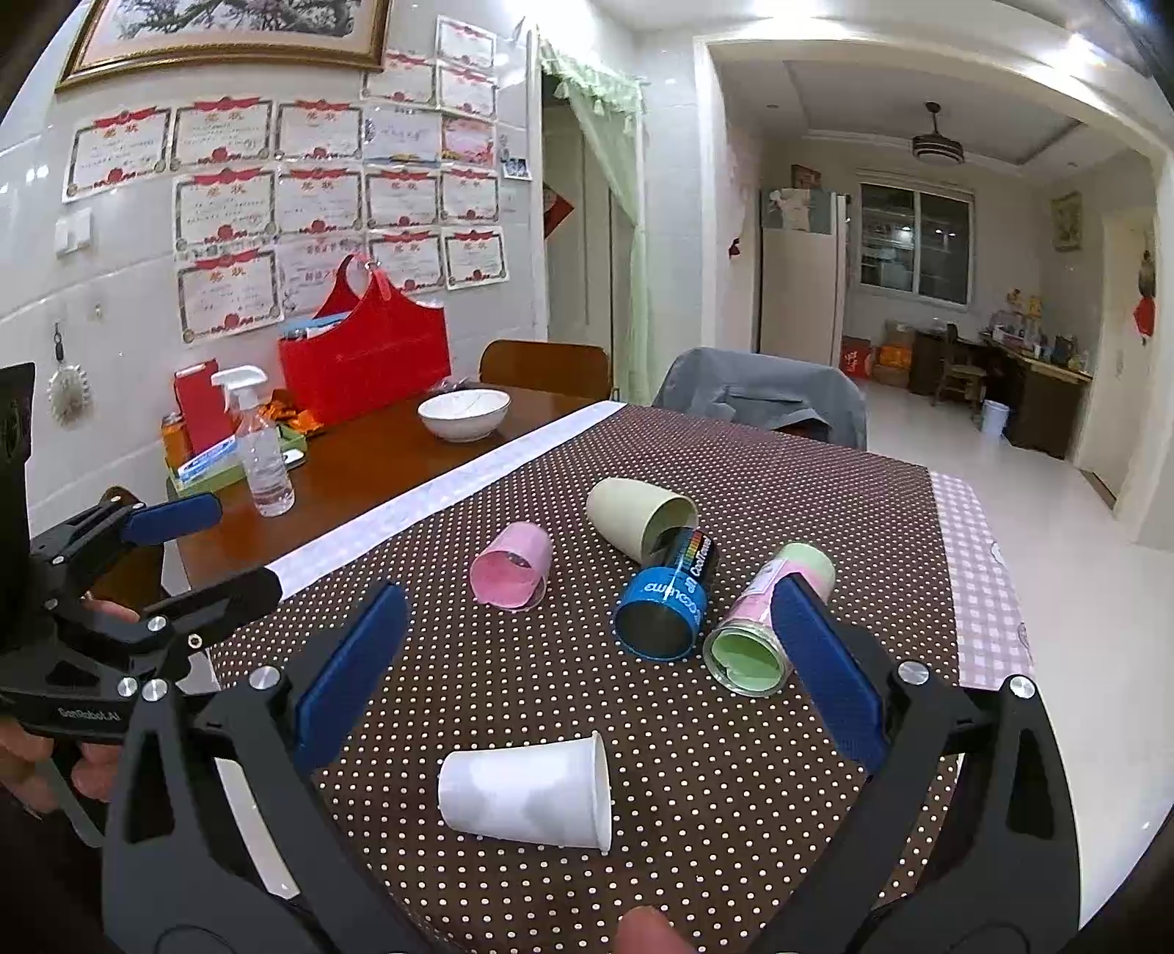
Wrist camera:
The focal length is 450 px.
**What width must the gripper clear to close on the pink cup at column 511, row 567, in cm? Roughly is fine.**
7 centimetres

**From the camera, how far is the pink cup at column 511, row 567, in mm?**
398 millimetres

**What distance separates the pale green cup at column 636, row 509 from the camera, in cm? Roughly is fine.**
43 centimetres

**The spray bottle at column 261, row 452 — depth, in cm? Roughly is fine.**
52 centimetres

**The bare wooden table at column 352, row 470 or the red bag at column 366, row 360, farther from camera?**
the red bag

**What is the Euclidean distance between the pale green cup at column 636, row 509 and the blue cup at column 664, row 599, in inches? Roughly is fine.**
5 inches

